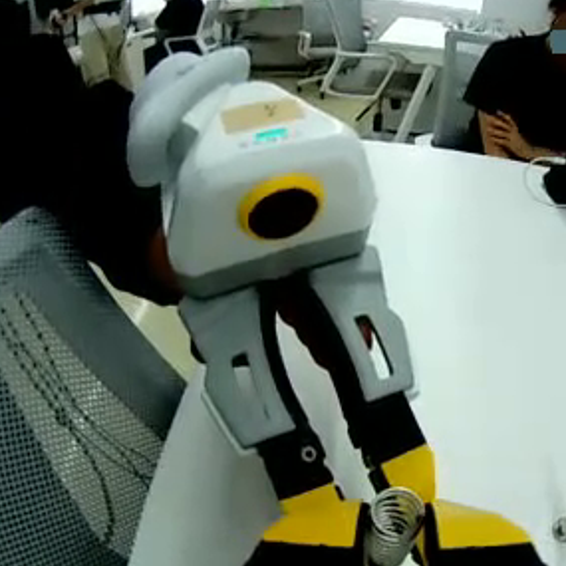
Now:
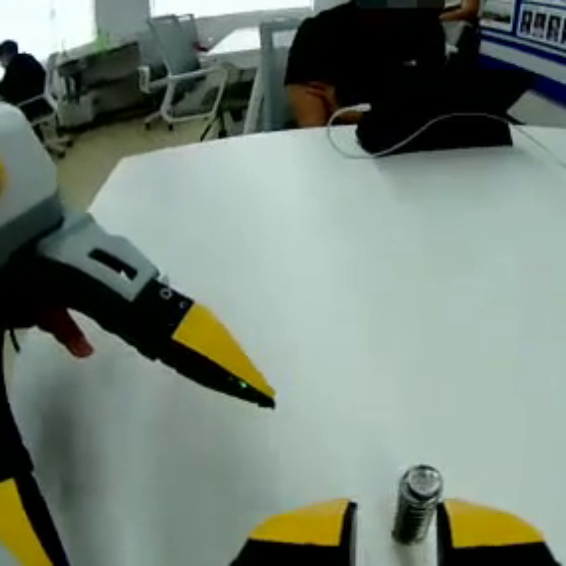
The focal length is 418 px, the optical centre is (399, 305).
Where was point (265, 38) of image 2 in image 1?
[449, 45]
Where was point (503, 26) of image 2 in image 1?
out of view
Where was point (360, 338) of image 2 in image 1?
[544, 379]
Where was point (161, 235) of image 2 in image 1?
[369, 233]
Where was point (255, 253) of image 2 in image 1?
[459, 277]
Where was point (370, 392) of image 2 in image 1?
[548, 426]
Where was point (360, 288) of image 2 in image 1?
[546, 336]
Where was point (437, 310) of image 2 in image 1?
out of view
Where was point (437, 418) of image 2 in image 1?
out of view
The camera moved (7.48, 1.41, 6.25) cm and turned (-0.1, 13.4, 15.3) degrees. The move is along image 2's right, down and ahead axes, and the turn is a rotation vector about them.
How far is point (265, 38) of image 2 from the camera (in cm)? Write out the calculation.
Match in image 1: (449, 45)
Lens distortion: too large to triangulate
Estimated depth: about 95.0 cm
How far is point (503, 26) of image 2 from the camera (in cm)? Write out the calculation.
Match in image 1: out of view, so can't triangulate
Estimated depth: about 309.4 cm
